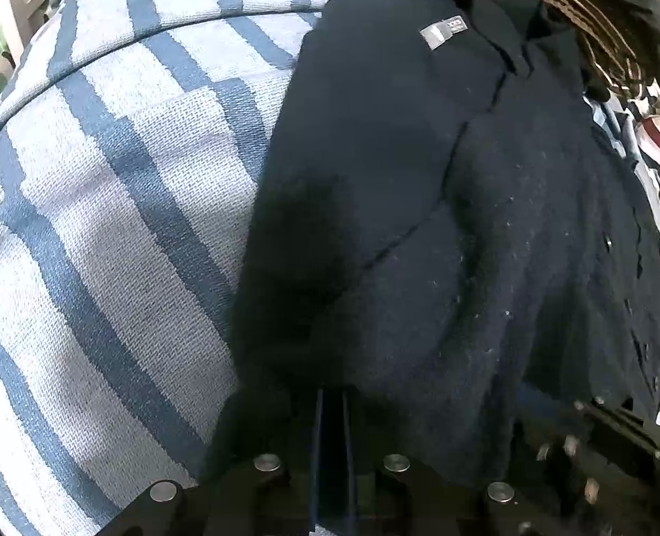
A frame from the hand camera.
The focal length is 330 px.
> How far apart are the spot at pixel (x=247, y=216) and the spot at pixel (x=450, y=143) in real space, point to point? Reply in plain English.
~14.1 cm
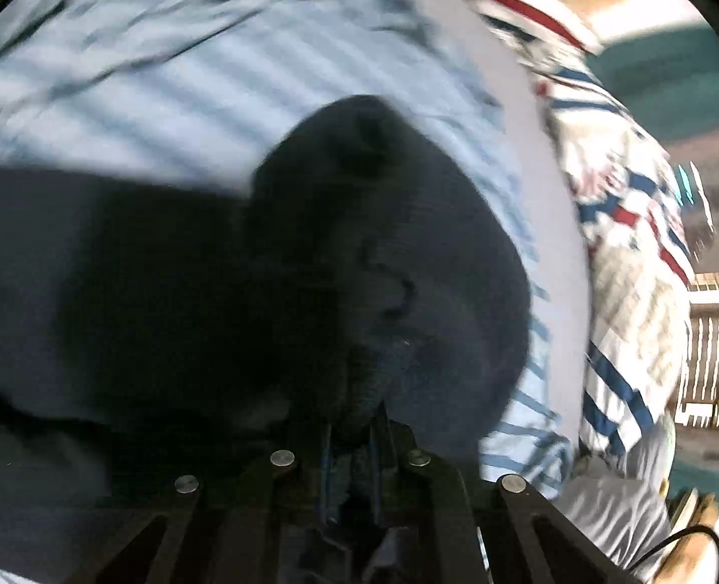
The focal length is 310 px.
> How far apart are the spot at pixel (x=563, y=211) and the spot at pixel (x=602, y=268) in real space, point to point? Reply in plain English.
~17.2 cm
